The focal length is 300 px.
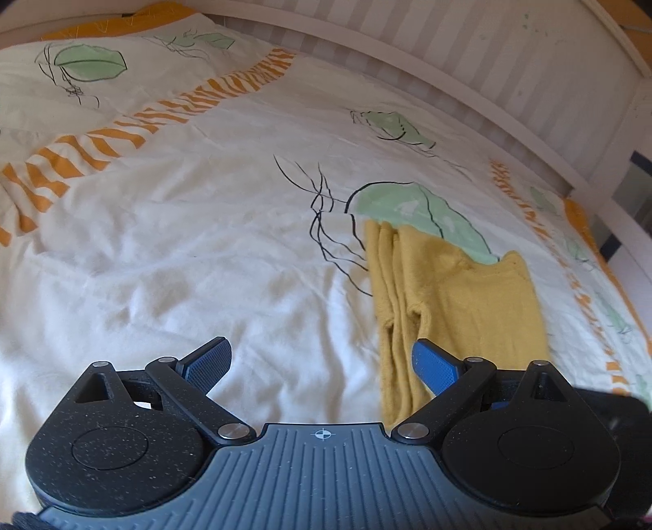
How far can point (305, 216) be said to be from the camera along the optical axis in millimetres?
291

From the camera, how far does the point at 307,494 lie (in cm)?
4.3

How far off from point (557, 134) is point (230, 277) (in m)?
1.313

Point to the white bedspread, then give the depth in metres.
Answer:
(183, 253), 0.196 metres

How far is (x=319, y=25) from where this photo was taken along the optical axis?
0.736 meters

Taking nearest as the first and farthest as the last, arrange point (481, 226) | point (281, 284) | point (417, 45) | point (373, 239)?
point (281, 284) → point (373, 239) → point (481, 226) → point (417, 45)

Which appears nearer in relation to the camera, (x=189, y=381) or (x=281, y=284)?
(x=189, y=381)

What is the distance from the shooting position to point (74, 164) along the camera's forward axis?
0.201 meters

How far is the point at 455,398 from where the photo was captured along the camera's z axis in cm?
7.2

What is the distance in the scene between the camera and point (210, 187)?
0.856 feet

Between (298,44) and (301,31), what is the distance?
0.196 feet

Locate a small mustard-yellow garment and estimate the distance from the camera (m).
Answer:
(457, 302), 0.264 m

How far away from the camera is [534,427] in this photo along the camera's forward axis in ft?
0.171

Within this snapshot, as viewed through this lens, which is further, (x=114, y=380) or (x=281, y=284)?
(x=281, y=284)

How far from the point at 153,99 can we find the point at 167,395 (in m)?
0.491

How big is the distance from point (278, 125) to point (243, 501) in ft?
1.587

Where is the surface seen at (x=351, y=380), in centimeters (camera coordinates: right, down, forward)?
(1.9, 6.7, 18.0)

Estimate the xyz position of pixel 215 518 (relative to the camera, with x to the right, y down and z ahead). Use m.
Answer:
(-0.017, 0.040, 0.035)

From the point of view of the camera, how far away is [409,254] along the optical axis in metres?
0.283
